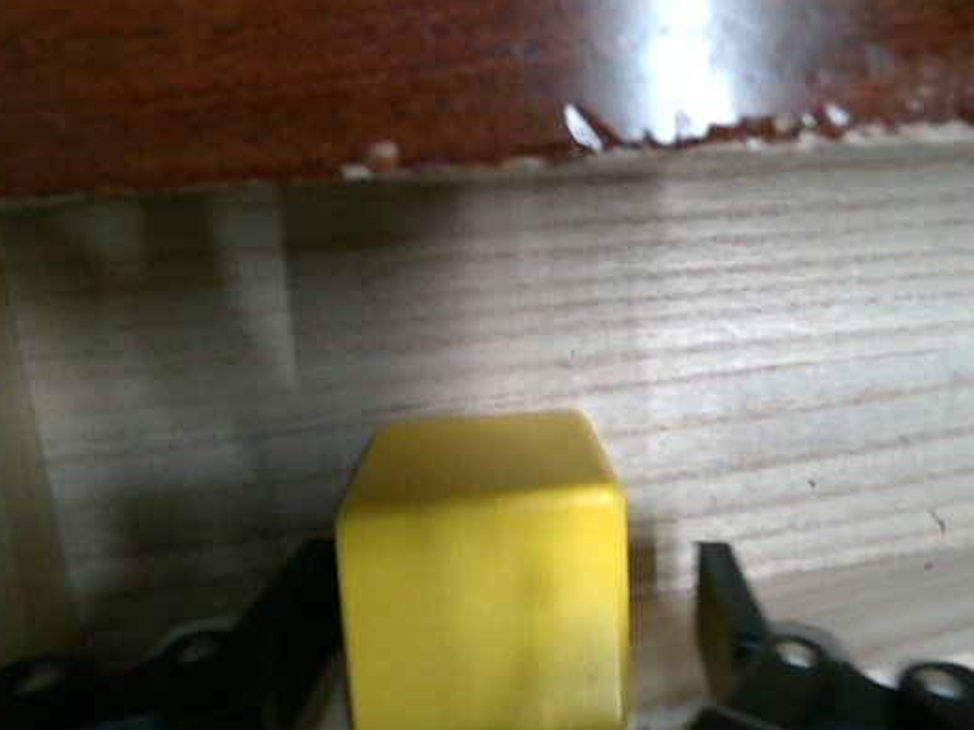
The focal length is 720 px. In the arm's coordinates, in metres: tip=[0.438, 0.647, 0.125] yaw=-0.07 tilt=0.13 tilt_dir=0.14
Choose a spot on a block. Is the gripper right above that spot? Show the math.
Block: at (480, 584)
Going straight down, the gripper lands at: (526, 569)
Offset right in the picture: about -0.010 m
Offset up in the picture: about 0.016 m (measured parallel to the ground, though from here the point appears below the landing spot)
Picture right, in the arm's axes = (cos(yaw), sin(yaw)) = (cos(-0.07), sin(-0.07)) = (0.998, -0.070)
Picture up, in the arm's axes = (-sin(yaw), cos(yaw)) = (0.070, 0.998)
Move = offset right * picture right + offset up * picture up = -0.010 * (0.998, -0.070) + 0.016 * (0.070, 0.998) = (-0.009, 0.017) m
Goal = tip + move = (0.438, 0.647) + (-0.009, 0.017) = (0.429, 0.664) m
Distance to move = sqrt((-0.009)^2 + 0.017^2) = 0.019 m
Lined up (within 0.02 m)? 0.019 < 0.02, so yes
